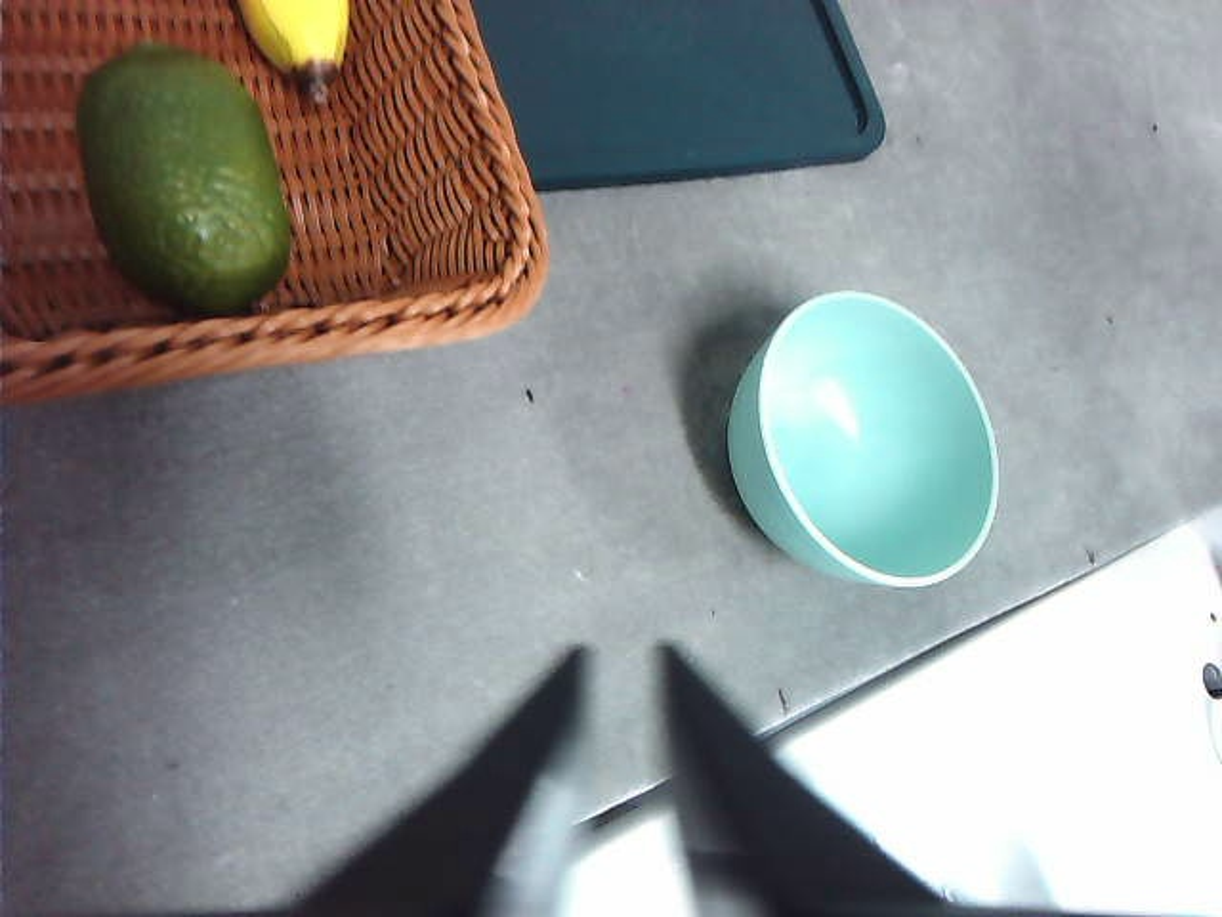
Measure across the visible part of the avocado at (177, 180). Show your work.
Actual span ≈ 5.2 cm
Endpoints: (90, 202), (273, 157)
Span in the image = √((273 − 90)² + (202 − 157)²) = 188 px
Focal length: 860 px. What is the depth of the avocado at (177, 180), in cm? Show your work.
Depth = focal length × actual span / span in the image = 860 × 5.2 / 188 = 23.8 cm
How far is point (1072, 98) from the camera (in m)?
0.59
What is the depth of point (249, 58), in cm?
31.4
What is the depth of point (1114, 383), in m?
0.52
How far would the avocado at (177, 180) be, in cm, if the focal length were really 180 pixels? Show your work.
Depth = focal length × actual span / span in the image = 180 × 5.2 / 188 = 5.0 cm
